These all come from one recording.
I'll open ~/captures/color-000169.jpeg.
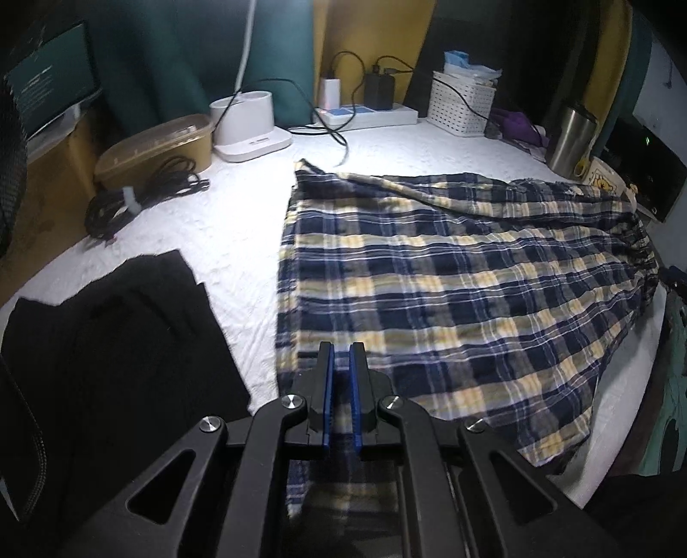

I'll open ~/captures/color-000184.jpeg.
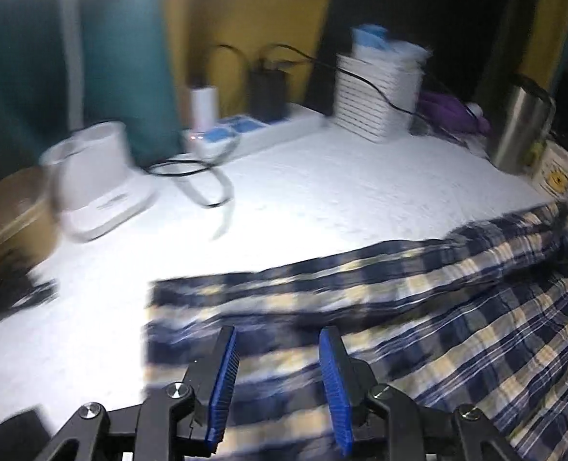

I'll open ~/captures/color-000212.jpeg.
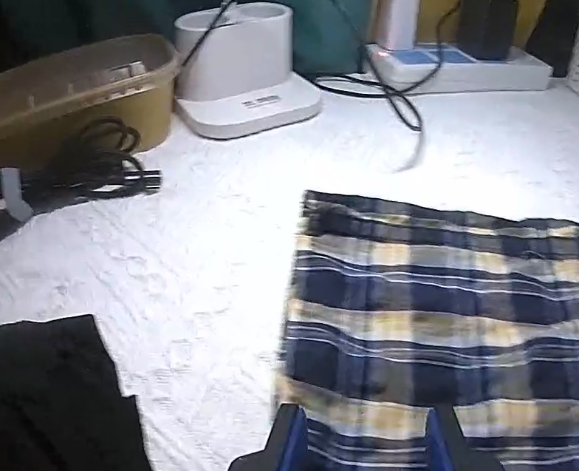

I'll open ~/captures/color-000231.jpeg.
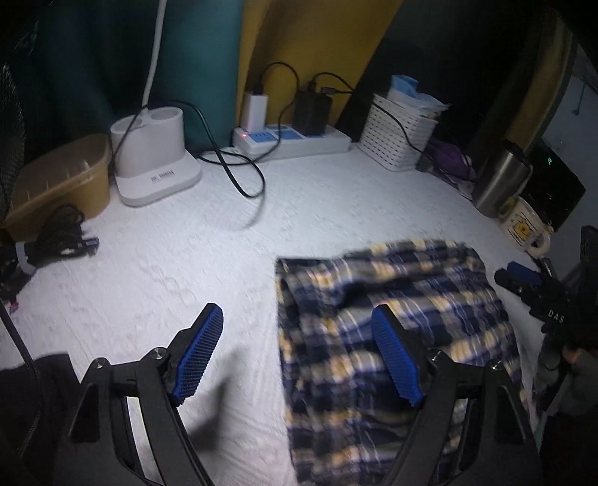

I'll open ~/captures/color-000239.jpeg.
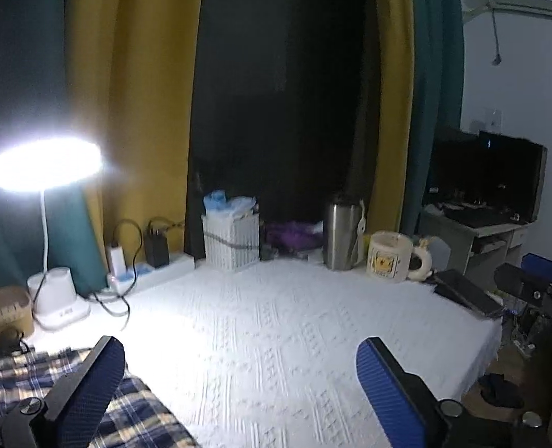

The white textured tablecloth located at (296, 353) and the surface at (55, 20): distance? 62.3 cm
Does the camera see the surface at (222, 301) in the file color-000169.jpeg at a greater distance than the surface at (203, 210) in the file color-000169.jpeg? no
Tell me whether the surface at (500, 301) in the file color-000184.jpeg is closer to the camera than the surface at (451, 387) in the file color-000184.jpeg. no
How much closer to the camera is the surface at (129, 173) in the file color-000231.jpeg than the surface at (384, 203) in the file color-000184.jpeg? 10.0 cm
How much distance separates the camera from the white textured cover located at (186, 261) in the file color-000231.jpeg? 17.4 cm
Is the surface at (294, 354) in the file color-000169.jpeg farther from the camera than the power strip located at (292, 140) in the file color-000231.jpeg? no
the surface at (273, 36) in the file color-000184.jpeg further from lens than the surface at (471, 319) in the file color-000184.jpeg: yes
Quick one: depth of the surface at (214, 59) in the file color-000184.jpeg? 31.9 cm
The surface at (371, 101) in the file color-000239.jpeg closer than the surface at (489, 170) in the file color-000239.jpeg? yes
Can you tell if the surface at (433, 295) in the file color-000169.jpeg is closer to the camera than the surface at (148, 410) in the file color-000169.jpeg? no
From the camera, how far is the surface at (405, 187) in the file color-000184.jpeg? 32.9 cm
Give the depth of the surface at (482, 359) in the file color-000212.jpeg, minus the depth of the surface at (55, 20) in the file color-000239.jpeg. -14.7 cm
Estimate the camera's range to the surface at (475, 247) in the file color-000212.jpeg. 21.2 cm
